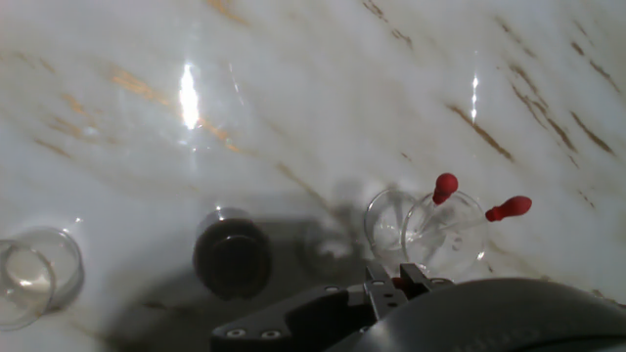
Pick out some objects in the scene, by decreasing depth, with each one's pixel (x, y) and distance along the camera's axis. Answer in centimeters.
clear glass beaker: [400, 226]; 41.8 cm
clear glass beaker: [40, 267]; 34.3 cm
dropper with red bulb: [518, 205]; 30.8 cm
dropper with red bulb: [446, 184]; 29.2 cm
cup of dark liquid: [232, 256]; 28.3 cm

